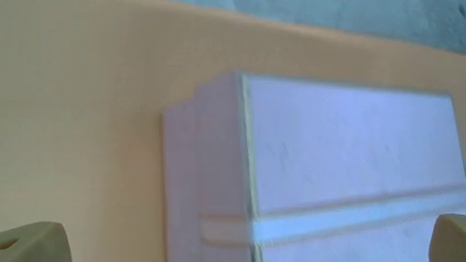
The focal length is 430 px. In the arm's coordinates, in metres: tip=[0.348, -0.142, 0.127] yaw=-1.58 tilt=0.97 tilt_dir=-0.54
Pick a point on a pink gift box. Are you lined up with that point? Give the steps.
Pink gift box: pixel (309, 187)
Going straight down, the gripper lands at: (87, 232)
Offset right in the picture ≈ 0.062 m
Offset up in the picture ≈ 0.018 m
Picture right, in the arm's axes = (cos(yaw), sin(yaw)) = (cos(-1.58), sin(-1.58)) = (-0.009, -1.000)
Picture up, in the arm's axes = (-sin(yaw), cos(yaw)) = (1.000, -0.009)
Move = offset right × picture right + offset up × picture up = 0.062 × (-0.009, -1.000) + 0.018 × (1.000, -0.009) = (0.017, -0.062) m
New position = tip + move = (0.348, -0.142) + (0.017, -0.062) = (0.365, -0.204) m
Distance to move = √(0.017² + (-0.062)²) = 0.064 m
Lined up (within 0.02 m)? 0.064 ≥ 0.02, so no
